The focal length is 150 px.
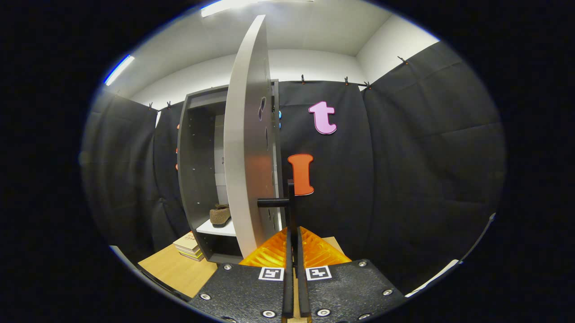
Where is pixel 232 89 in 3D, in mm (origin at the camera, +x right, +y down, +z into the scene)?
(-52, -79, 106)

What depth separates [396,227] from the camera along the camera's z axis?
0.753 metres

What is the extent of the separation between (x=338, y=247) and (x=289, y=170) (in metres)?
0.613

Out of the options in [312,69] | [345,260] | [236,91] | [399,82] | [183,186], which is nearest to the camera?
[345,260]

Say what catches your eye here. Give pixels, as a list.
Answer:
- handle (274,202)

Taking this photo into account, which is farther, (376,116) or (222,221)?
(376,116)

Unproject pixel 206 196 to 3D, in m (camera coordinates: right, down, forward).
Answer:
(-0.388, 0.154, 0.583)

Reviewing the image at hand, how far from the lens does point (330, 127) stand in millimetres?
921

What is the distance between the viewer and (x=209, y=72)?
1.172m

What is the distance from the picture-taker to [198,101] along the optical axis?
1.448ft

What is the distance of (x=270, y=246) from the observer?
99 millimetres

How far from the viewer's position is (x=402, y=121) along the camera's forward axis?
2.312ft

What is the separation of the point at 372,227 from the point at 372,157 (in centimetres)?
63.1

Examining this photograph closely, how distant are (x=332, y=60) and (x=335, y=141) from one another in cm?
129.0

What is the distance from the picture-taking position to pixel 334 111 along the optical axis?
0.926 metres

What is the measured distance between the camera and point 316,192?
90.8cm

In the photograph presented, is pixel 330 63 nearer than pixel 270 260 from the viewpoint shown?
No

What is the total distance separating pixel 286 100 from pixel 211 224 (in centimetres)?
93.2
